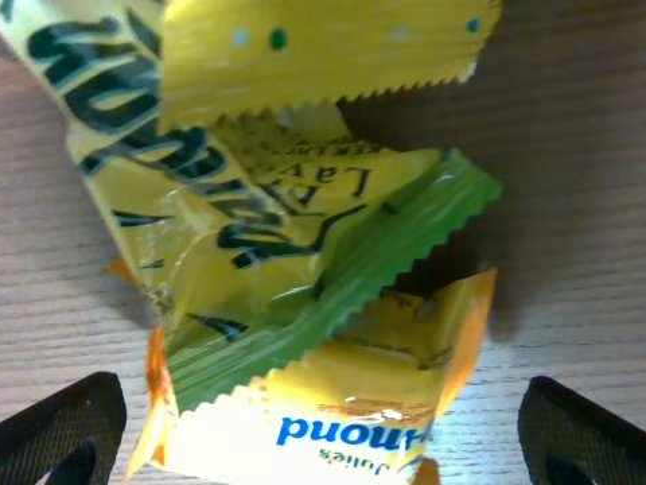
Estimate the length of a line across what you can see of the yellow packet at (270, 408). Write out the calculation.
Actual span ≈ 7.3 cm
Opposite edges: (142, 432), (468, 373)
Span in pixels = sqrt((468 - 142)^2 + (432 - 373)^2) = 331 px
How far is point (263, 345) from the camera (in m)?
0.068
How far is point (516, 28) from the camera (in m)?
0.081
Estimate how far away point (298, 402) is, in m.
0.083
